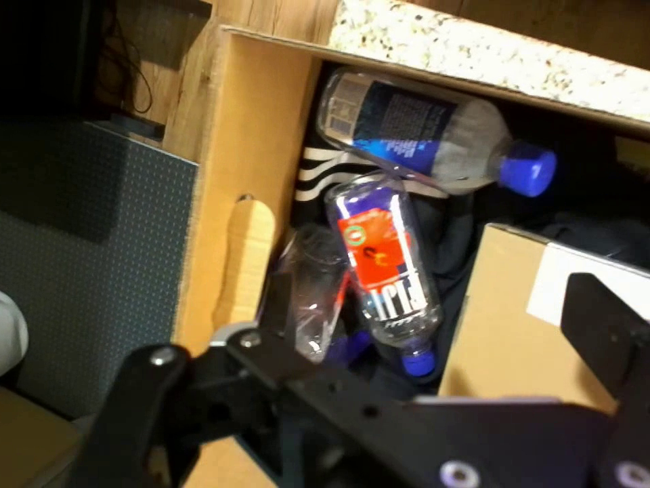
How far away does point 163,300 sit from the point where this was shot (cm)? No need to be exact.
169 cm
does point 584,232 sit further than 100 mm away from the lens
yes
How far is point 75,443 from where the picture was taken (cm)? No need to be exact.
178 cm
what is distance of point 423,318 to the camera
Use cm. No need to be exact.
40 cm
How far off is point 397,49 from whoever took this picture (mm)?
488 mm
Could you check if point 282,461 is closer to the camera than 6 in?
yes
